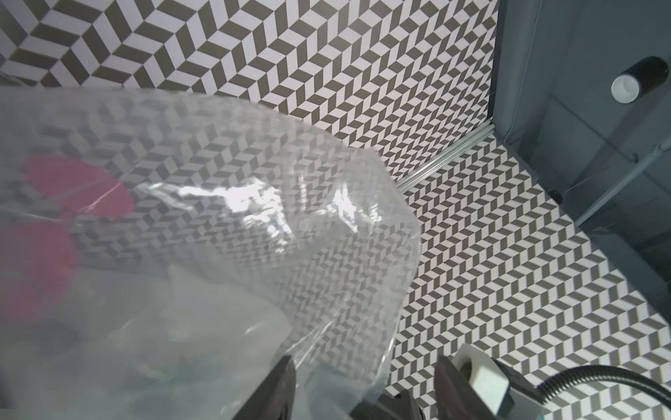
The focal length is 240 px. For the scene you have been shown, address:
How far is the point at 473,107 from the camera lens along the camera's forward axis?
63.9 centimetres

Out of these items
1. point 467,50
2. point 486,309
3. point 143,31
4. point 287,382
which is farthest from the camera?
point 486,309

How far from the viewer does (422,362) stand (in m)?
0.637

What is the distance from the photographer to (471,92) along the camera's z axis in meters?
0.593

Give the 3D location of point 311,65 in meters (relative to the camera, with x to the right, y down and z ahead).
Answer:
(-0.036, -0.216, 0.404)

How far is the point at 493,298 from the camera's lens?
61.6 cm

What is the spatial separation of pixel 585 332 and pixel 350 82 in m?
0.742

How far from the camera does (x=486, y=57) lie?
1.730ft

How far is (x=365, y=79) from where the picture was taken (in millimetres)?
459

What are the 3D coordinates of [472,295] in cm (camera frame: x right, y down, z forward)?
(37.7, 22.0, 63.6)

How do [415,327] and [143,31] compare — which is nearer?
[143,31]

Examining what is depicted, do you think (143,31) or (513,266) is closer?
(143,31)

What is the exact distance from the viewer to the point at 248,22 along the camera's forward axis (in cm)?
33.4

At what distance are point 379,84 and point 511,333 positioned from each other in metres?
0.638

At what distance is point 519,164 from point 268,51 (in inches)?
28.15

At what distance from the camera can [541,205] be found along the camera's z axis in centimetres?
63.5

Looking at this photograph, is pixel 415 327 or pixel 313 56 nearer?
pixel 313 56

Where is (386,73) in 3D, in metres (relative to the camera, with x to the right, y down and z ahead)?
(0.098, -0.239, 0.465)

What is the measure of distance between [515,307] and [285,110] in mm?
695

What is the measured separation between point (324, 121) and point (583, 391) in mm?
787

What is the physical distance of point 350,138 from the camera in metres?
0.555

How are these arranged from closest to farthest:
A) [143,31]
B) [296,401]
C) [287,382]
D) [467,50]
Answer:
[287,382] < [296,401] < [143,31] < [467,50]

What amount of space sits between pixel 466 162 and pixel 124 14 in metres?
0.788
